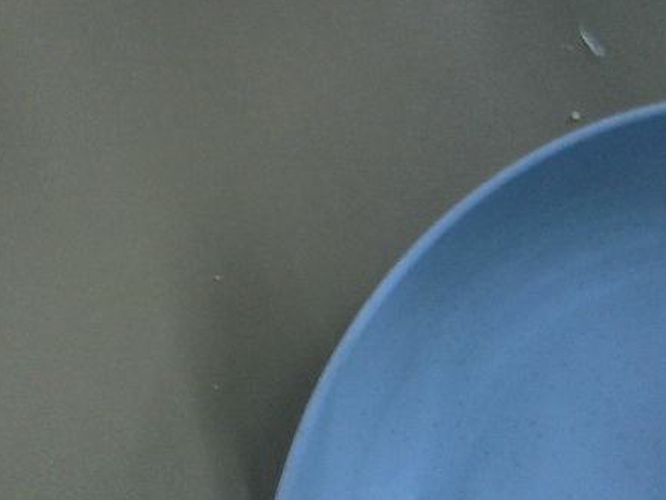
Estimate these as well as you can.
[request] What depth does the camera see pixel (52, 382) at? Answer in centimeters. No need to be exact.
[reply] The camera is 16 cm from pixel (52, 382).
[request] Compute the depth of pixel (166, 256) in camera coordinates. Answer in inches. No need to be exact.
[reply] About 7 in.
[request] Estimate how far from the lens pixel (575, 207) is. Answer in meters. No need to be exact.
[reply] I'd say 0.17 m.
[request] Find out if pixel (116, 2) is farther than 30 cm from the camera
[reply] no
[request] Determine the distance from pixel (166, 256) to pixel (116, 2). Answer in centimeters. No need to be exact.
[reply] They're about 6 cm apart.
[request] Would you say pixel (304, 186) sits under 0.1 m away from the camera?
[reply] no
